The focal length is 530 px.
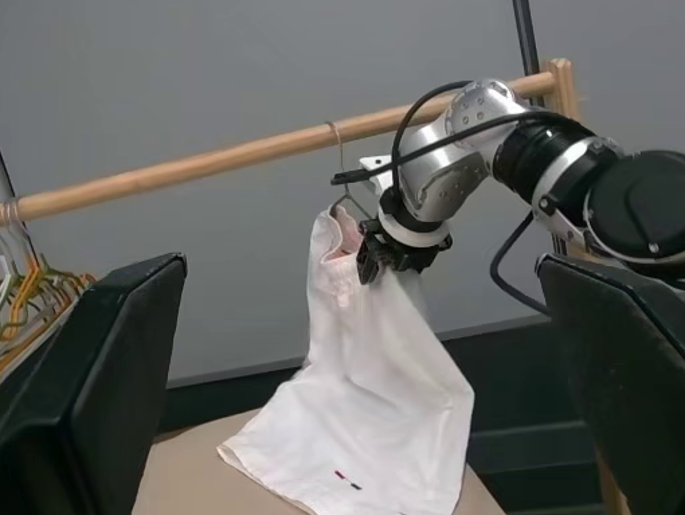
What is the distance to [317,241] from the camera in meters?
0.603

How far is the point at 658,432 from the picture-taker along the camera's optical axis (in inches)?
2.89

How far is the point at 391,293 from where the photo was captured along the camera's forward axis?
1.800 feet

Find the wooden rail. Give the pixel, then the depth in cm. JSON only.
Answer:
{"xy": [230, 160], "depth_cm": 59.4}

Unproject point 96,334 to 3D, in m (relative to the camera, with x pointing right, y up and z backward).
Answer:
(-0.033, -0.010, -0.068)

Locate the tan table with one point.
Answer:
(183, 484)

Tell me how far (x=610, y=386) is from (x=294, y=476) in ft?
1.550

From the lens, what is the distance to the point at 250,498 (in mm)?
492

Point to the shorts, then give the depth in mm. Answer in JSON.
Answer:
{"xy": [366, 416], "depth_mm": 565}

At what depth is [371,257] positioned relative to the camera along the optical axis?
0.526 metres

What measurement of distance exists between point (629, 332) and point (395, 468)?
447 mm

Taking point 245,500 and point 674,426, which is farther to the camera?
point 245,500

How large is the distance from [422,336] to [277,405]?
202 mm

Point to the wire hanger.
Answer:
(347,195)

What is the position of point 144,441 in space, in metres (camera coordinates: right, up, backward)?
(-0.030, -0.027, -0.077)

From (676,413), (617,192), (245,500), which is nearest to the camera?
(676,413)

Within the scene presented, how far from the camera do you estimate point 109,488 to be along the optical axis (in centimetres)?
6.7

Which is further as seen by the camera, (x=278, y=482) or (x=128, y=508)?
(x=278, y=482)

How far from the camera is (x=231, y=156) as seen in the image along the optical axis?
59.3cm

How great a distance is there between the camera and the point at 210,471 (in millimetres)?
545

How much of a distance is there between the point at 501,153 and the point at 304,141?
249mm
